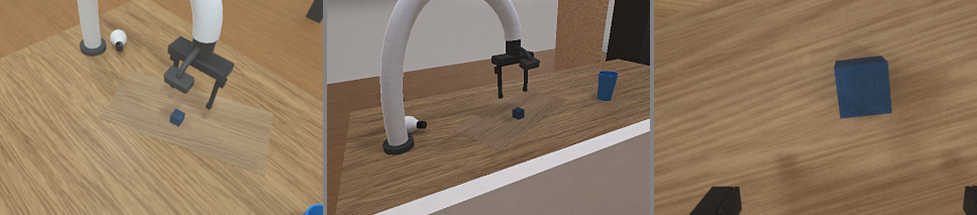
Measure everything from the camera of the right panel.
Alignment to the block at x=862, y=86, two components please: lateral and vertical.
0.6cm right, 4.1cm up
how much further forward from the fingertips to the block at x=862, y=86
around 4.6cm
